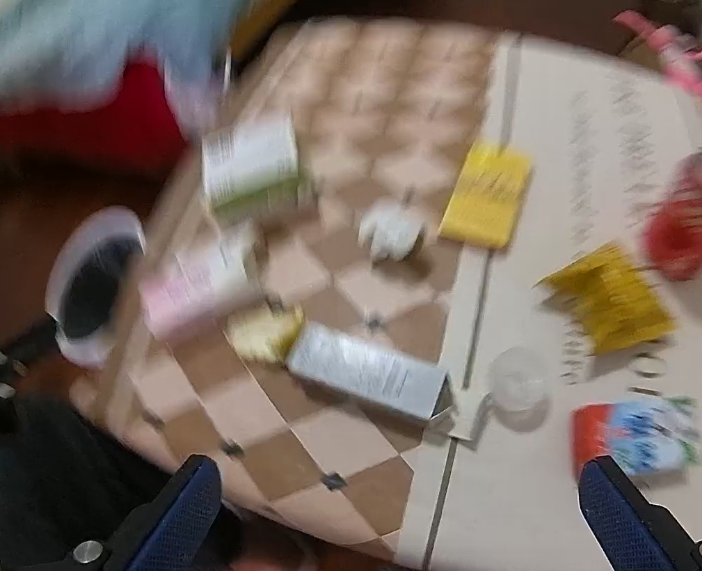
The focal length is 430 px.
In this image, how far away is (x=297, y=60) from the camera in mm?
537

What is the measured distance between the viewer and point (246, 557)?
1.755 ft

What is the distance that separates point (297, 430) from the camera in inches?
12.63

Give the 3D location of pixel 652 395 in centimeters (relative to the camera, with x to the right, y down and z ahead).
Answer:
(23.9, 8.3, 27.2)

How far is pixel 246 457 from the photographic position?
0.319 m

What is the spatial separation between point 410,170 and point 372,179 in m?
0.038

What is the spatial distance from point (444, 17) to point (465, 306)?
1.351 m

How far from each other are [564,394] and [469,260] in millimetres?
137

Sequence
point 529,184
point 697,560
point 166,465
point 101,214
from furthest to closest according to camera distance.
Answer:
point 101,214, point 529,184, point 166,465, point 697,560

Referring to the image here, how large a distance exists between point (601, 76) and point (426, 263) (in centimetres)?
36.4

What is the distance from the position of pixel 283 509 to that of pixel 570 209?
1.181 feet

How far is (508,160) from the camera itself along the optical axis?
15.41 inches

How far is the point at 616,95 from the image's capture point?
416mm

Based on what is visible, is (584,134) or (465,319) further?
(584,134)

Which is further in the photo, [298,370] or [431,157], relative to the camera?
[431,157]

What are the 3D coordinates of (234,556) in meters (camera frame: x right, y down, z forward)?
(-0.178, 0.376, 0.509)

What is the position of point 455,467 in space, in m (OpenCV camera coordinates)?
(0.074, 0.131, 0.284)

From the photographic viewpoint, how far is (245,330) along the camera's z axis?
1.211 ft

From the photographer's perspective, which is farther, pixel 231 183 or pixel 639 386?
pixel 231 183

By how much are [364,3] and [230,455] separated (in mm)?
1617

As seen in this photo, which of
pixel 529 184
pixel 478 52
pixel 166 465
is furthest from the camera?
pixel 478 52

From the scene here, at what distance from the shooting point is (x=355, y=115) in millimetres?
460

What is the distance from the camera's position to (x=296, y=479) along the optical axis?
0.998 ft
